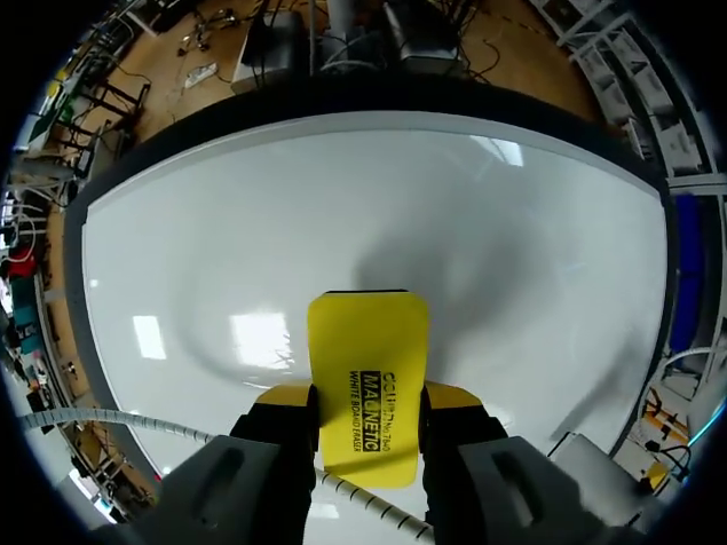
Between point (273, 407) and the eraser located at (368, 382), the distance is 0.04 m.
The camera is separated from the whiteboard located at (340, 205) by 0.15 m.
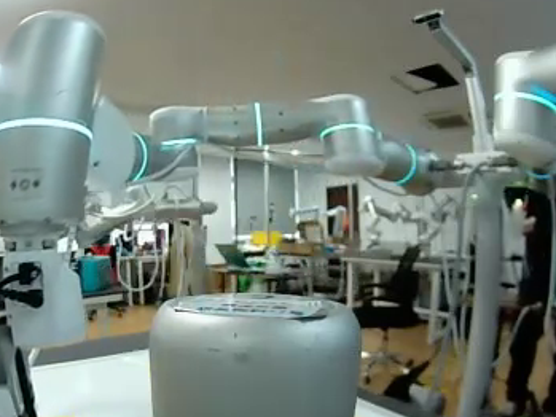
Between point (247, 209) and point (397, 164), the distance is 4.57 m.
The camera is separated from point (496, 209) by 0.86 m.
